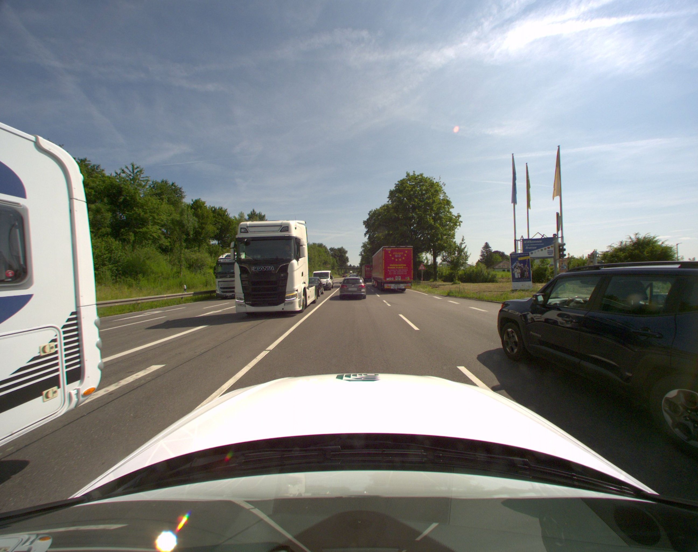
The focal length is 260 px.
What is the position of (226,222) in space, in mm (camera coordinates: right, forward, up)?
(-25553, 52558, 10245)

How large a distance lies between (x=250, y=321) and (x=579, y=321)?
8694mm

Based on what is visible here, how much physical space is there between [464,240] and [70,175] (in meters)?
37.0

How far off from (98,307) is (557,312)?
17.5 feet

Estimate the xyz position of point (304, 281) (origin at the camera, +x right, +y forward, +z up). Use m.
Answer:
(-2.11, 11.07, -0.30)

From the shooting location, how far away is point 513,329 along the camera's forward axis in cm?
468

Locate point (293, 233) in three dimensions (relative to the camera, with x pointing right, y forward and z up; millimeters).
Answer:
(-2313, 10063, 1560)

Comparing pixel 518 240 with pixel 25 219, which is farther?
pixel 518 240

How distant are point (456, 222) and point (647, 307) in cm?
3758

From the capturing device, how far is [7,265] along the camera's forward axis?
190cm

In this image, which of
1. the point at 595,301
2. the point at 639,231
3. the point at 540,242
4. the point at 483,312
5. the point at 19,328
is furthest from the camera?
the point at 639,231

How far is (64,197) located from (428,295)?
1948 cm

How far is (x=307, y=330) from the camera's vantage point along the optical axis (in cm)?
746

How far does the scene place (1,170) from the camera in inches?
70.6

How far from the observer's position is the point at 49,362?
202 cm

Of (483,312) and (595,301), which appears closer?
(595,301)

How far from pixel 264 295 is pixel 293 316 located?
4.46ft

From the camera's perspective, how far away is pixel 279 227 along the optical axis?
9979 mm

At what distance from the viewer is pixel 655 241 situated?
2611 cm

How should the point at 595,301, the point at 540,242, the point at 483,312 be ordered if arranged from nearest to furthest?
the point at 595,301, the point at 483,312, the point at 540,242

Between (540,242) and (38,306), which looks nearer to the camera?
(38,306)

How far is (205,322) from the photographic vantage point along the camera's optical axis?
9.46 m

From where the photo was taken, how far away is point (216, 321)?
9499mm
